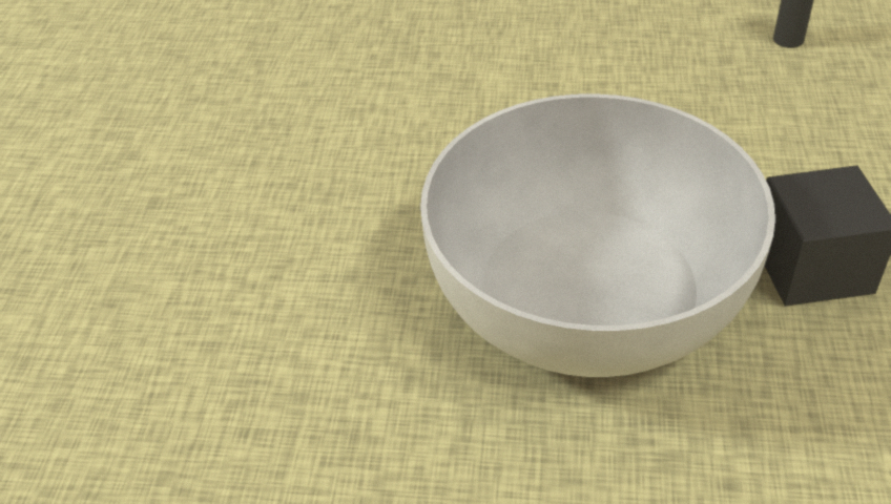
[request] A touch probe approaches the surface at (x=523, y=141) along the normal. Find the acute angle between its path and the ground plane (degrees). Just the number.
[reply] 10
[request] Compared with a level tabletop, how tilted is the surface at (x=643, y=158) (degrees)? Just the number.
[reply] 70
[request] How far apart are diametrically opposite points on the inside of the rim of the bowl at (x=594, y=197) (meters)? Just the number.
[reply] 0.116
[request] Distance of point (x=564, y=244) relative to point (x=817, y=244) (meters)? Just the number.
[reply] 0.094
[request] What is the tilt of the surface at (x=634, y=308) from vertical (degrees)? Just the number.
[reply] 90
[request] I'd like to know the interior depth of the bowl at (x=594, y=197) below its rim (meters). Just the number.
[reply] 0.044
